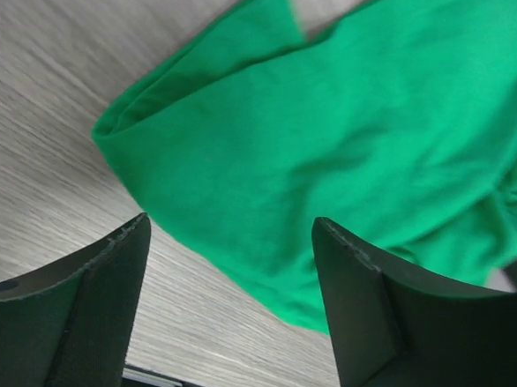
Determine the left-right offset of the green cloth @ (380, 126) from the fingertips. 9.1 cm to the right
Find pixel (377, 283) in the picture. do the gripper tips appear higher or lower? higher
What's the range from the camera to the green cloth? approximately 21.7 cm
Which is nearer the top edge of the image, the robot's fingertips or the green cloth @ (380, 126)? the green cloth @ (380, 126)
